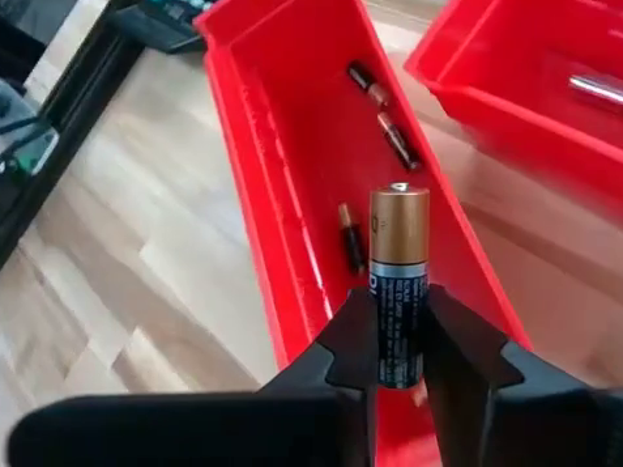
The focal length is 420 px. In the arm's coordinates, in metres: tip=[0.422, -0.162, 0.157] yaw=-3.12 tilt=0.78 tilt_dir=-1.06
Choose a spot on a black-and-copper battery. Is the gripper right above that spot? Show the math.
Black-and-copper battery: at (399, 283)
Spot straight below the gripper: (406, 302)
Offset right in the image ≈ 0.005 m
Offset up in the image ≈ 0.002 m
Image right, in the arm's axes = (cos(yaw), sin(yaw)) = (cos(-3.12), sin(-3.12)) = (-1.000, -0.022)
Image up, in the arm's axes = (-sin(yaw), cos(yaw)) = (0.022, -1.000)
Move = offset right · image right + offset up · image up = 0.005 · (-1.000, -0.022) + 0.002 · (0.022, -1.000) = (-0.005, -0.002) m
Goal = tip + move = (0.422, -0.162) + (-0.005, -0.002) = (0.417, -0.164) m
Length of the move = √((-0.005)² + (-0.002)²) = 0.005 m
Lined up (within 0.02 m)? 0.005 < 0.02, so yes
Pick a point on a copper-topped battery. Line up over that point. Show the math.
Copper-topped battery: at (399, 200)
Spot straight below the gripper: (406, 302)
Offset right in the image ≈ 0.007 m
Offset up in the image ≈ 0.018 m
Image right, in the arm's axes = (cos(yaw), sin(yaw)) = (cos(-3.12), sin(-3.12)) = (-1.000, -0.022)
Image up, in the arm's axes = (-sin(yaw), cos(yaw)) = (0.022, -1.000)
Move = offset right · image right + offset up · image up = 0.007 · (-1.000, -0.022) + 0.018 · (0.022, -1.000) = (-0.007, -0.018) m
Goal = tip + move = (0.422, -0.162) + (-0.007, -0.018) = (0.415, -0.180) m
Length of the move = √((-0.007)² + (-0.018)²) = 0.019 m
Already lined up (within 0.02 m)? 0.019 < 0.02, so yes
